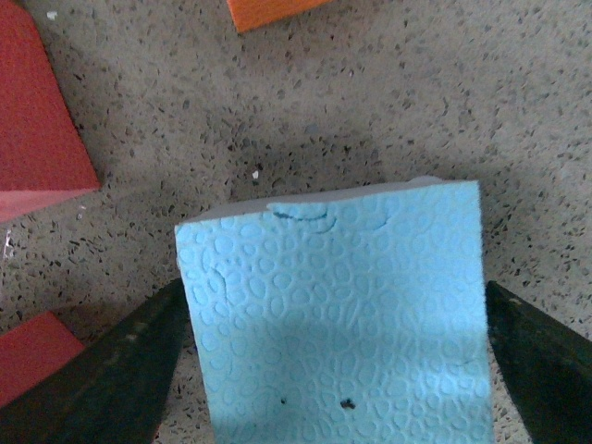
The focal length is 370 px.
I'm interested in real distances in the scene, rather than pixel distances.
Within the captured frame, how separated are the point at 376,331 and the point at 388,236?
19 mm

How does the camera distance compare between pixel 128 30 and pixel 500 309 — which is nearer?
pixel 500 309

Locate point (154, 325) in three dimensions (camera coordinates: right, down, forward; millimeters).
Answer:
(-30, 21, 79)

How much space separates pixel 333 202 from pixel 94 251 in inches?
3.77

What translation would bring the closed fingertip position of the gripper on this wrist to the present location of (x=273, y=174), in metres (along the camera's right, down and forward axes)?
(-0.018, -0.037, 0.027)

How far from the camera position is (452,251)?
0.073 meters

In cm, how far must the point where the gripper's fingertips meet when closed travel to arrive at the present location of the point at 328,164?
4.9

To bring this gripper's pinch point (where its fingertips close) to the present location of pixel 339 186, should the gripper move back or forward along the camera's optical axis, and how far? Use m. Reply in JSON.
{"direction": "forward", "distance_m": 0.029}

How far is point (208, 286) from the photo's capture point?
70 millimetres

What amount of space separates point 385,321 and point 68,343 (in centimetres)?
10.9

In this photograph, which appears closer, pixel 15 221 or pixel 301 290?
pixel 301 290

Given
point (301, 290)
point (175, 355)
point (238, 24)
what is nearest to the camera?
point (301, 290)

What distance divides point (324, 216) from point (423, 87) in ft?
0.282

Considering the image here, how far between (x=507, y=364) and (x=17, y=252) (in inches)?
6.03

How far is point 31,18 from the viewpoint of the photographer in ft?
0.379

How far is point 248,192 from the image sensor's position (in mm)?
128

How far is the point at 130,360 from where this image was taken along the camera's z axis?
0.070 meters

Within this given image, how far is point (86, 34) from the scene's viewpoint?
0.391ft

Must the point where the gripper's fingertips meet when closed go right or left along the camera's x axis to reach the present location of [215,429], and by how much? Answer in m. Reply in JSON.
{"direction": "left", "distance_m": 0.026}

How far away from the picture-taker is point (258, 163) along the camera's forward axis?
0.419ft

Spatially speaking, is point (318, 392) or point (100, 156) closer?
point (318, 392)

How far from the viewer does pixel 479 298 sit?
74 mm

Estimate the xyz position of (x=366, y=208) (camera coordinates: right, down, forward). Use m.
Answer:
(0.014, -0.004, 0.070)

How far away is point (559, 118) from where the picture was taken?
5.30 inches

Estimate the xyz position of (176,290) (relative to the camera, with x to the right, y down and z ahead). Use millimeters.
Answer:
(-30, 16, 92)

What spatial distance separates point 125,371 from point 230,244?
31 millimetres

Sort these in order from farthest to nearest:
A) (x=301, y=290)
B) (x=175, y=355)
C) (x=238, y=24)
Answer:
(x=238, y=24) > (x=175, y=355) > (x=301, y=290)
